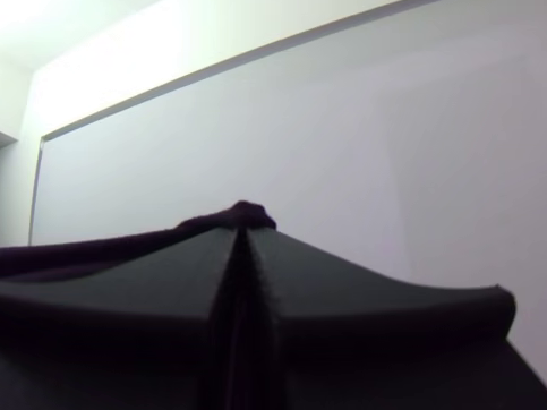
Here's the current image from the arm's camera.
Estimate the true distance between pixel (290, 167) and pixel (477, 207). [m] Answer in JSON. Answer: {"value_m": 0.43}
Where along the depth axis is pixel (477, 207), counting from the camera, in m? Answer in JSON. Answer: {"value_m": 0.71}
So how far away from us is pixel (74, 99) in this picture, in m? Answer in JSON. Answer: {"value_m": 1.35}
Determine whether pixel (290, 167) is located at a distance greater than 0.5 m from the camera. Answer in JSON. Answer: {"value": true}
